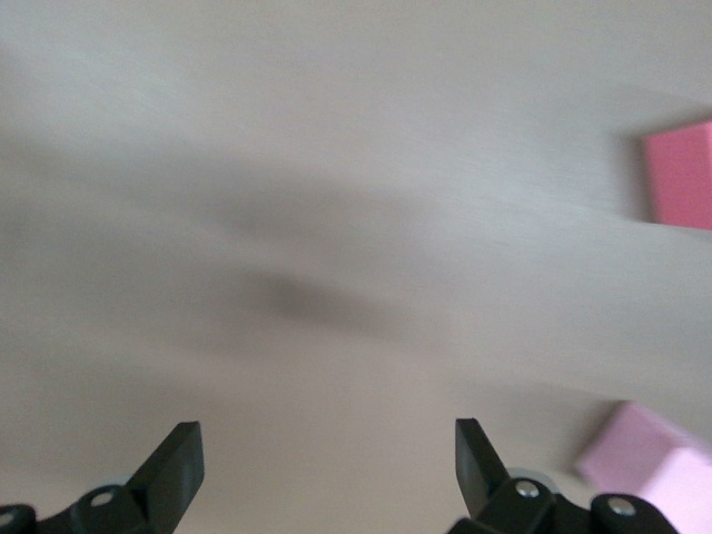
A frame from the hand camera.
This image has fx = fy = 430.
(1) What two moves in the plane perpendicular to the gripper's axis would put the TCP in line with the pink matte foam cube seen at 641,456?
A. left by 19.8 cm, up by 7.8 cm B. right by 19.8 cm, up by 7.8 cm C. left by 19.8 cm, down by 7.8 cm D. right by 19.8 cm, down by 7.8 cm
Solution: D.
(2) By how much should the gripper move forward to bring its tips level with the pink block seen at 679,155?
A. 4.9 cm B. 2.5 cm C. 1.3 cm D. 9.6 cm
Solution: D.
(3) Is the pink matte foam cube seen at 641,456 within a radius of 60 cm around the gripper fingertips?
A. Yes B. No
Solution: A.
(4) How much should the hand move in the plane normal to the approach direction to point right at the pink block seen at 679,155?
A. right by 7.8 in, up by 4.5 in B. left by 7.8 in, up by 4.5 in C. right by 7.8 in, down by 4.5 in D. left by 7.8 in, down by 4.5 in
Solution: A.
